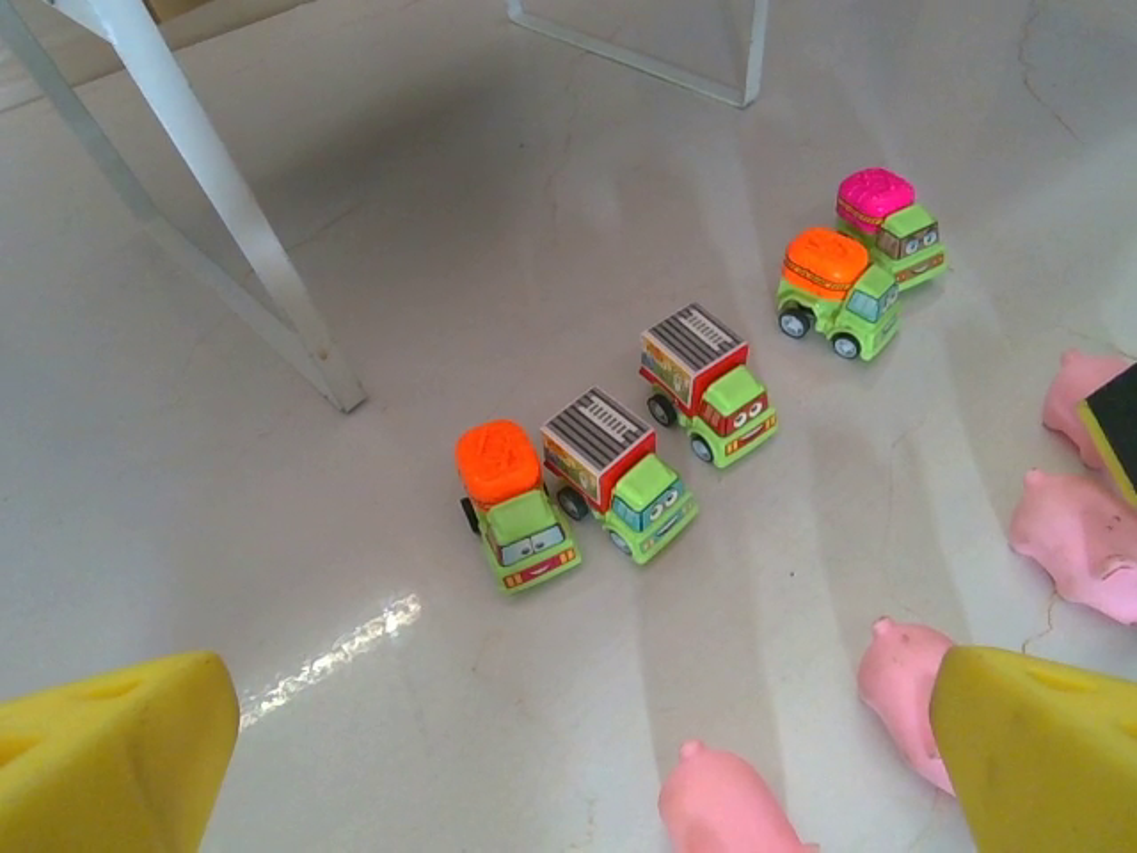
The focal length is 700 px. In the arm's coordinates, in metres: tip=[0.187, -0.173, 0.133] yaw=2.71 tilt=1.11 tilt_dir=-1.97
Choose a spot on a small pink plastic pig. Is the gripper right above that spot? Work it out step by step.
Small pink plastic pig: pixel (720, 807)
Going straight down, the gripper lands at: (619, 829)
Offset right in the image: about 0.026 m
Offset up in the image: about 0.001 m
Image right, in the arm's axes = (cos(yaw), sin(yaw)) = (cos(2.71), sin(2.71)) = (-0.908, 0.418)
Image up, in the arm's axes = (-sin(yaw), cos(yaw)) = (-0.418, -0.908)
Move = offset right * image right + offset up * image up = 0.026 * (-0.908, 0.418) + 0.001 * (-0.418, -0.908) = (-0.024, 0.010) m
Target = tip + move = (0.187, -0.173) + (-0.024, 0.010) = (0.163, -0.163) m
Distance to move = sqrt((-0.024)^2 + 0.010^2) = 0.026 m
Lined up (within 0.02 m)? 0.026 >= 0.02, so no
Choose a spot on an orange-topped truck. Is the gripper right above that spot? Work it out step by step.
Orange-topped truck: pixel (523, 528)
Going straight down, the gripper lands at: (619, 829)
Offset right in the image: about -0.026 m
Offset up in the image: about 0.080 m
Image right, in the arm's axes = (cos(yaw), sin(yaw)) = (cos(2.71), sin(2.71)) = (-0.908, 0.418)
Image up, in the arm's axes = (-sin(yaw), cos(yaw)) = (-0.418, -0.908)
Move = offset right * image right + offset up * image up = -0.026 * (-0.908, 0.418) + 0.080 * (-0.418, -0.908) = (-0.010, -0.084) m
Target = tip + move = (0.187, -0.173) + (-0.010, -0.084) = (0.177, -0.257) m
Distance to move = sqrt((-0.010)^2 + (-0.084)^2) = 0.085 m
Lined up (within 0.02 m)? 0.085 >= 0.02, so no
